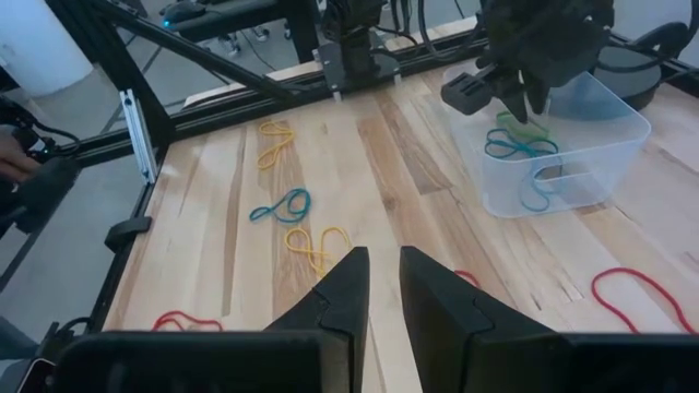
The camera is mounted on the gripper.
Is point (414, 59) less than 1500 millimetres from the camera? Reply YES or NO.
YES
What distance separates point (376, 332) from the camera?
304 millimetres
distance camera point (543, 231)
340 millimetres
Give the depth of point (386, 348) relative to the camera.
293 millimetres
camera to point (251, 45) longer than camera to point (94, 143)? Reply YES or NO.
YES
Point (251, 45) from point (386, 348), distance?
3493 millimetres
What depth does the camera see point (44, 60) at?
3199 millimetres
